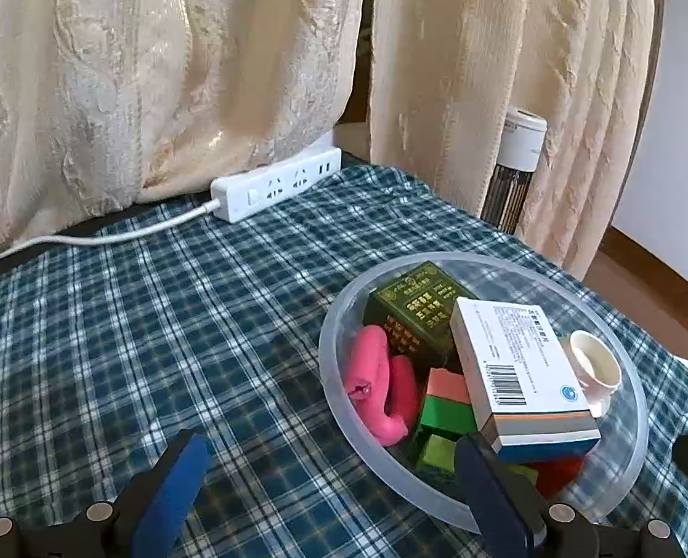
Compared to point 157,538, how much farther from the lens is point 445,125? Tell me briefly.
Looks like 48.0 centimeters.
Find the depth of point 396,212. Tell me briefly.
42.7 centimeters, roughly.
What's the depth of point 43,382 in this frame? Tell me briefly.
Its depth is about 20.5 centimeters.
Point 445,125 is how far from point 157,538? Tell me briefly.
Somewhere around 59.9 centimeters.
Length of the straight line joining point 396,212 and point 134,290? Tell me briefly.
Straight line: 28.7 centimeters.
